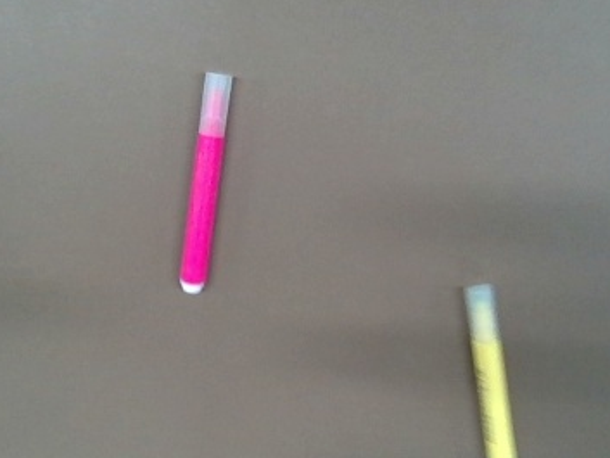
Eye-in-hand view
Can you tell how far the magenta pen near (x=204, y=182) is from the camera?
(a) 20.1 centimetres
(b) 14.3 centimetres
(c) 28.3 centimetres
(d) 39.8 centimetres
(d) 39.8 centimetres
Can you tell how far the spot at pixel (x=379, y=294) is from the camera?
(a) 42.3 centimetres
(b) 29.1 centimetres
(a) 42.3 centimetres
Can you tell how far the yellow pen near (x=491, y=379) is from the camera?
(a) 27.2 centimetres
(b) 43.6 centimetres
(b) 43.6 centimetres
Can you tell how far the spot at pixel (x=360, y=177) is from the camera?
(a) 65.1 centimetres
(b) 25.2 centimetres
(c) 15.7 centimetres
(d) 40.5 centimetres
(d) 40.5 centimetres
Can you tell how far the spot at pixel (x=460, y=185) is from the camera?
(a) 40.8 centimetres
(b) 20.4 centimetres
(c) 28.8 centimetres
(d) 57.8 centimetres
(a) 40.8 centimetres
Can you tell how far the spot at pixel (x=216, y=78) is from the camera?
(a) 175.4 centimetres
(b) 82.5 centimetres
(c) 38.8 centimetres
(c) 38.8 centimetres
